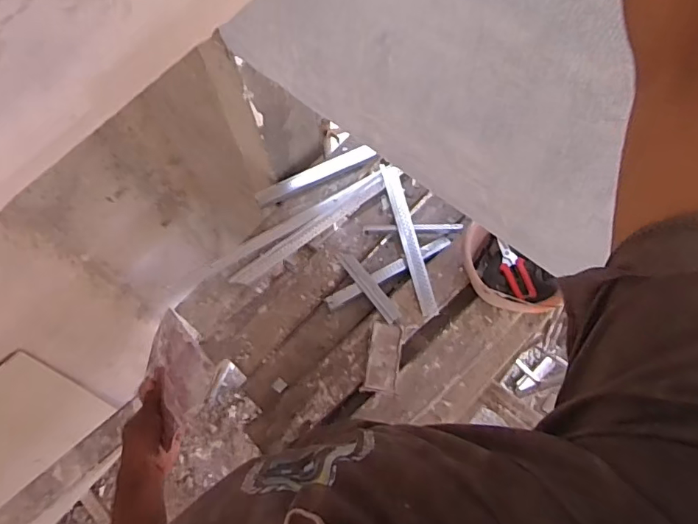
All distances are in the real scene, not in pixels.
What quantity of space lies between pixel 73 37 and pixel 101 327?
207.9 cm

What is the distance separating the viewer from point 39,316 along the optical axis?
189.6 centimetres

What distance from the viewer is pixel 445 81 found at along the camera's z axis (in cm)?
57.0

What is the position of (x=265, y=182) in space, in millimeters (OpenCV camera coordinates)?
(-229, -217, 1383)

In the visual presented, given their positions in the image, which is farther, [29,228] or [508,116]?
[29,228]

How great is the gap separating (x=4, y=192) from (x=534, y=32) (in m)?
0.46

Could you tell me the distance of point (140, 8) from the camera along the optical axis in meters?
0.38

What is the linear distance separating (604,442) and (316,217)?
1139mm

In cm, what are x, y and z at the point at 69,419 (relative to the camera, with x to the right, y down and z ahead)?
(-122.6, 69.3, 221.3)

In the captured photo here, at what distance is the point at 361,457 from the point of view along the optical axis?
0.34 meters

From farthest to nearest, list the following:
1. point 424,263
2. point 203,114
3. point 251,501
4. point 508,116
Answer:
1. point 203,114
2. point 424,263
3. point 508,116
4. point 251,501

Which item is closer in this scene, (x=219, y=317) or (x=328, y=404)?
(x=328, y=404)

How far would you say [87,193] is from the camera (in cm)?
172.1

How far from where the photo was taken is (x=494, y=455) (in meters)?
0.28

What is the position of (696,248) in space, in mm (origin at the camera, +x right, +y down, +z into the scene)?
(135, -5, 196)

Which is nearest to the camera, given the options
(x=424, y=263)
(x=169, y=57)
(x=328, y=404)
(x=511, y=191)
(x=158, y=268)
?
(x=169, y=57)

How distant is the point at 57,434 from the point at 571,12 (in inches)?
97.88

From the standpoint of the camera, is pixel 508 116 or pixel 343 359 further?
pixel 343 359

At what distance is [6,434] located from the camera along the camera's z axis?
2027mm

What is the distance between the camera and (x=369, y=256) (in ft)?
4.31

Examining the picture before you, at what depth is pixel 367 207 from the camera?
132.4 cm

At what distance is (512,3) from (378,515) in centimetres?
41.9

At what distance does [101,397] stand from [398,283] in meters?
1.74
